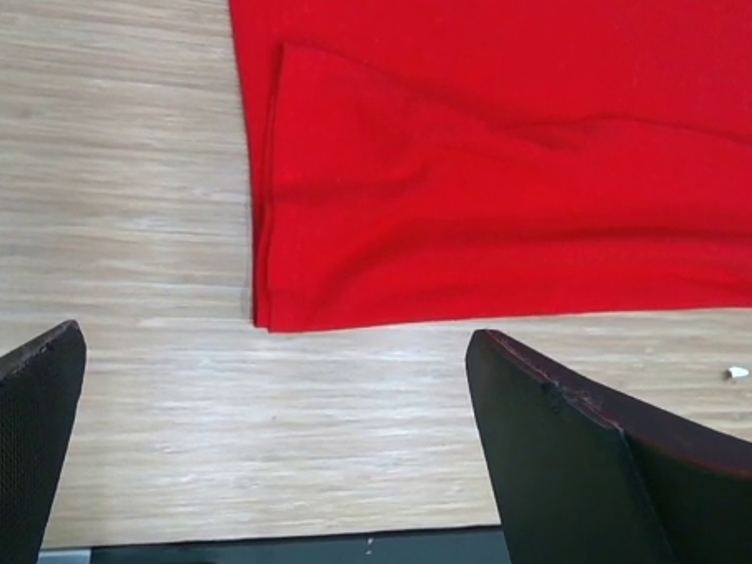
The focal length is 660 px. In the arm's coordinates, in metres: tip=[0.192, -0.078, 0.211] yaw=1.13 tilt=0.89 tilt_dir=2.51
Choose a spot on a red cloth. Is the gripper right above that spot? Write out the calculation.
Red cloth: at (533, 77)
Going straight down, the gripper lands at: (199, 289)
Offset right in the picture ≈ 0.193 m
Offset up in the picture ≈ 0.122 m
Picture right, in the arm's axes = (cos(yaw), sin(yaw)) = (cos(1.13), sin(1.13)) = (0.427, 0.904)
Picture up, in the arm's axes = (-sin(yaw), cos(yaw)) = (-0.904, 0.427)
Move = offset right × picture right + offset up × picture up = 0.193 × (0.427, 0.904) + 0.122 × (-0.904, 0.427) = (-0.028, 0.227) m
Goal = tip + move = (0.192, -0.078) + (-0.028, 0.227) = (0.164, 0.149) m
Distance to move = √((-0.028)² + 0.227²) = 0.229 m
Lined up (within 0.02 m)? 0.229 ≥ 0.02, so no
